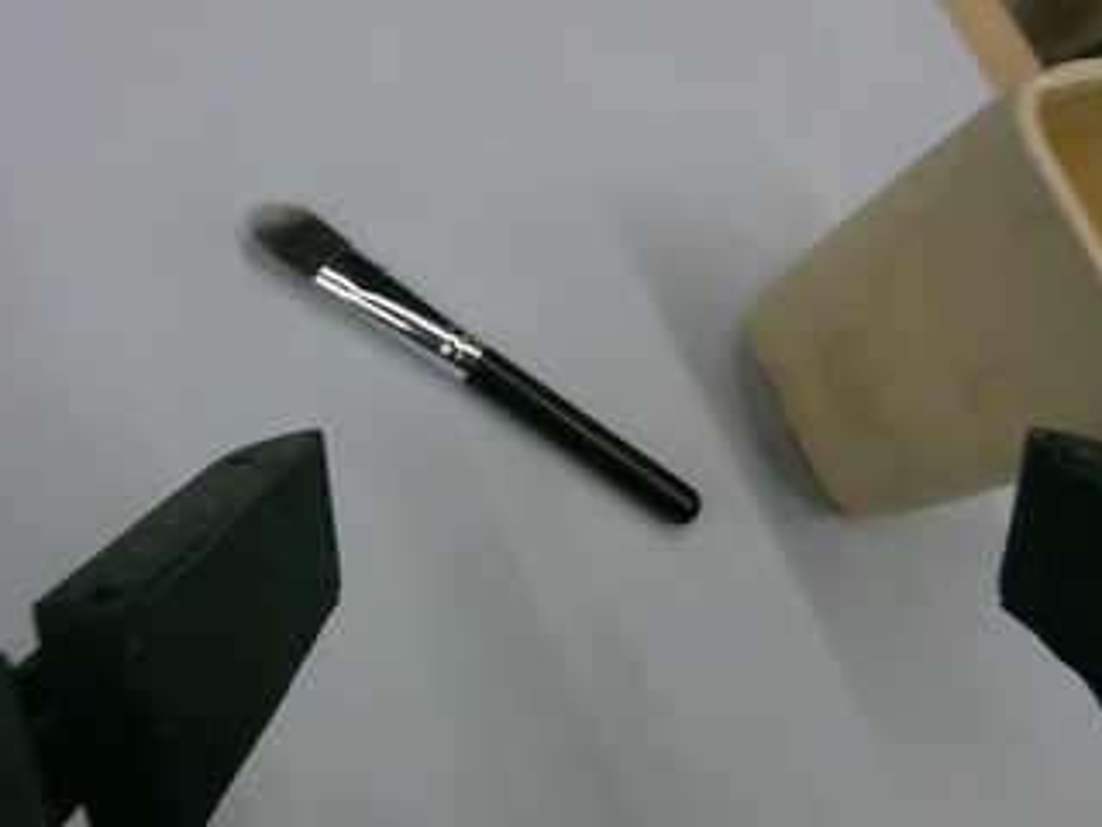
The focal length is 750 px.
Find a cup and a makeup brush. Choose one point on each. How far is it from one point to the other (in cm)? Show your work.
Cup: at (1069, 284), depth ~ 14.7 cm
Makeup brush: at (297, 239), depth ~ 19.1 cm
Difference across the image ~ 17.1 cm
Depth difference = 19.1 - 14.7 = 4.4 cm
Total distance = sqrt(difference across the image**2 + depth difference**2) = sqrt(17.1**2 + 4.4**2) = 17.7 cm
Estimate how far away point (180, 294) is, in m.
0.181
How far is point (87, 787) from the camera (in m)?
0.060
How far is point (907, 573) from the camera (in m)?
0.237
